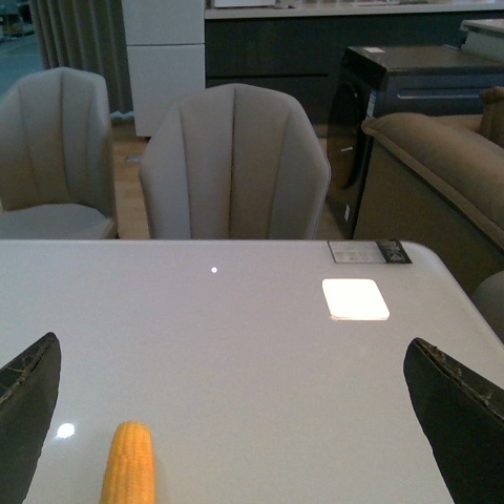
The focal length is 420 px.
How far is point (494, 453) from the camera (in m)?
0.074
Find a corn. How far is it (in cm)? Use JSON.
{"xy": [128, 462], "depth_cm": 37.2}
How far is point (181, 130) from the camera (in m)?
1.036
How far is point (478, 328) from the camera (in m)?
0.596
